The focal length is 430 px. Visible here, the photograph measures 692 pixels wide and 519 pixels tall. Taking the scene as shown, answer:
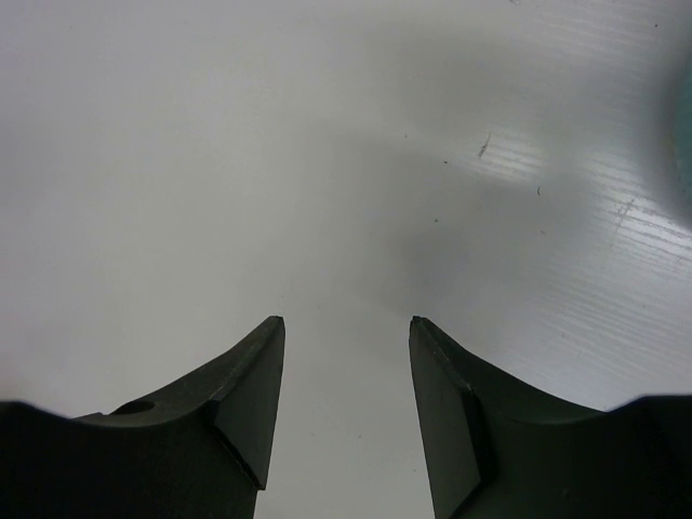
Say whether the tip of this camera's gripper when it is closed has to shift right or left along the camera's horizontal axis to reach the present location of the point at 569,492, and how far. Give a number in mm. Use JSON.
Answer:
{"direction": "right", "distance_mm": 28}

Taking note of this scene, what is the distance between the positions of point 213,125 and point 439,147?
0.167 meters

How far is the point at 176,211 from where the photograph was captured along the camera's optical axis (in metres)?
0.342

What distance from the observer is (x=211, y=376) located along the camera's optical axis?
0.091 m

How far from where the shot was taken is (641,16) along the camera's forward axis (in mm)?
197

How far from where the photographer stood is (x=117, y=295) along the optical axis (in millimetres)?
395

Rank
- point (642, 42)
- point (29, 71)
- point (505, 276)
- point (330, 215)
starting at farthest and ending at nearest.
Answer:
point (29, 71)
point (330, 215)
point (505, 276)
point (642, 42)

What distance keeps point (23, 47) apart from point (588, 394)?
0.520 meters

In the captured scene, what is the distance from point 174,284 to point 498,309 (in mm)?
262

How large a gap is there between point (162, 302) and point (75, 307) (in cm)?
12.8

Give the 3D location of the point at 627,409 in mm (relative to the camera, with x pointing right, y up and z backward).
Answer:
(25, -13, -39)

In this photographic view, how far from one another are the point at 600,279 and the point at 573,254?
0.019 m

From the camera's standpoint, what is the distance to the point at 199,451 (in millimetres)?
65

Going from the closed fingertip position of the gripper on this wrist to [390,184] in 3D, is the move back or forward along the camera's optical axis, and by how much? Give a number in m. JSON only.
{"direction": "forward", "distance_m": 0.116}

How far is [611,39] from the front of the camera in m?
0.203

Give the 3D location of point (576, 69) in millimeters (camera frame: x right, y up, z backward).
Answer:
(112, 98, -212)

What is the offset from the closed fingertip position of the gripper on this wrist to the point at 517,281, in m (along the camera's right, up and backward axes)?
(0.098, 0.012, -0.097)

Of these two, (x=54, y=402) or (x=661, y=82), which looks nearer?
(x=661, y=82)

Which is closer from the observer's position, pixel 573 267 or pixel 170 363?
pixel 573 267

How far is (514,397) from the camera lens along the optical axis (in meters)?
0.078

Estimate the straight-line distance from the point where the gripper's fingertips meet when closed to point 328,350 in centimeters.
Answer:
16.9

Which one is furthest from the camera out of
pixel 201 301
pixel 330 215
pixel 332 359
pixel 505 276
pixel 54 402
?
pixel 54 402

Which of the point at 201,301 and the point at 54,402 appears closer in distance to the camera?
the point at 201,301

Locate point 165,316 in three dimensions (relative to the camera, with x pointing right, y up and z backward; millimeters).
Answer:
(-166, -45, -374)

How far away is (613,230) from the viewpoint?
22.1 cm

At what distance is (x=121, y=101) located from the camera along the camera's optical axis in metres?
0.339

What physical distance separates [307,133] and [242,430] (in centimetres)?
22.6
